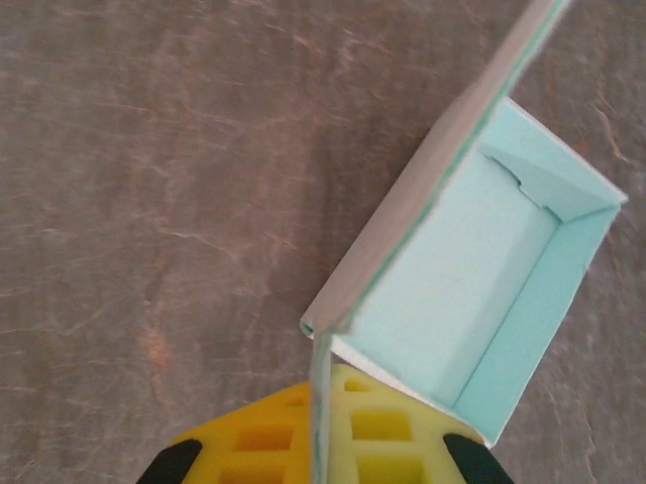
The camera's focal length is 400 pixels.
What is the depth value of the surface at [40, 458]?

approximately 0.19 metres

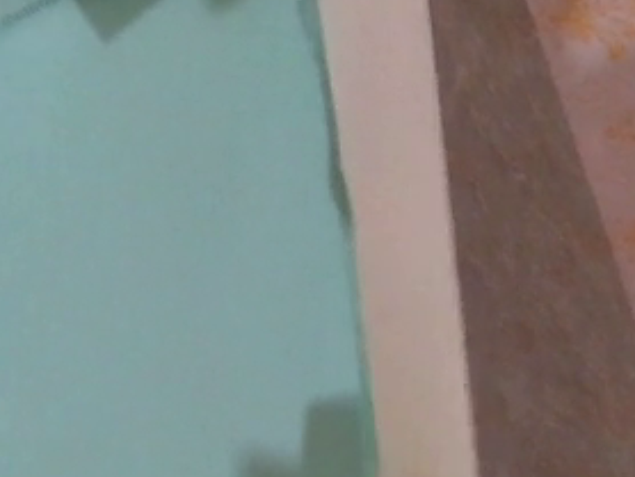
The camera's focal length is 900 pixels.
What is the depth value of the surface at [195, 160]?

approximately 0.17 metres

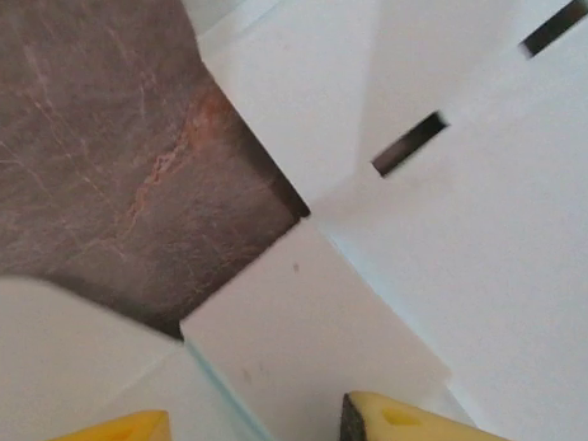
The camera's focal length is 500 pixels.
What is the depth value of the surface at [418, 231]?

approximately 0.13 metres

